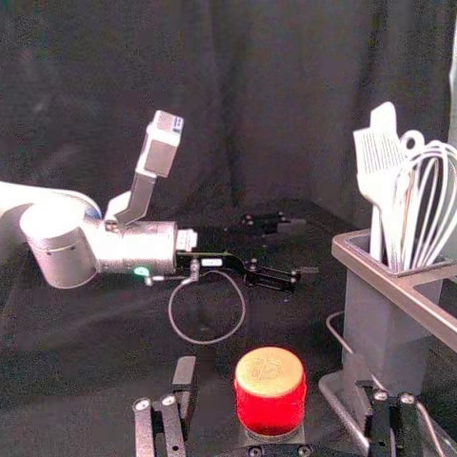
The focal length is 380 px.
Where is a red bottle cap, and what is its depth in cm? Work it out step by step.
Pixel: (269, 390)
Opposite edges: (270, 347), (270, 435)
Size in the image = 435 - 347 = 88 px
Physical size ≈ 3.6 cm
Depth = focal length * physical size / size in the image = 380 * 3.6 / 88 = 15.5 cm
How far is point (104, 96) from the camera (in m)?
0.705
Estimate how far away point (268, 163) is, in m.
0.845
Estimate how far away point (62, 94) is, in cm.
68.7
